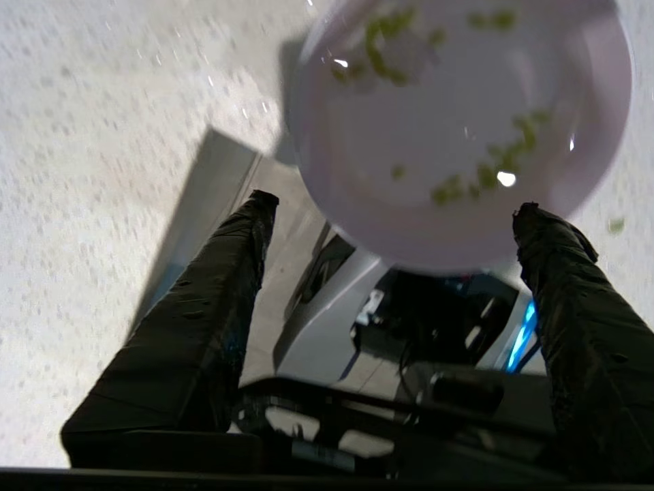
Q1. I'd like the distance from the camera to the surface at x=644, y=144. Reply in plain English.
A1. The surface at x=644, y=144 has a depth from the camera of 8.1 inches.

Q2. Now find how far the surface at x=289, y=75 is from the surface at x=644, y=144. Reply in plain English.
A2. The vector from the surface at x=644, y=144 to the surface at x=289, y=75 has a length of 6.7 inches.

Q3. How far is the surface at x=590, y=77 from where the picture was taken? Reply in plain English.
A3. Seen from the camera, the surface at x=590, y=77 lies at a depth of 7.6 inches.

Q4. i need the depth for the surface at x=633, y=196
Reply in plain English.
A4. The distance from the camera to the surface at x=633, y=196 is 8.6 inches.

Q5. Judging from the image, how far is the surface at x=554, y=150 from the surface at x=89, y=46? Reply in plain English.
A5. Between the surface at x=554, y=150 and the surface at x=89, y=46, the distance is 8.5 inches.

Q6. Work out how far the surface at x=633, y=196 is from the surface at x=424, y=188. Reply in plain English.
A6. As the crow flies, the surface at x=633, y=196 to the surface at x=424, y=188 is 4.3 inches.

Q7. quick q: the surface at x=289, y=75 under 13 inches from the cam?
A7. yes

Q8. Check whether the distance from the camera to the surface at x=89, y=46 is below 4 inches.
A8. no

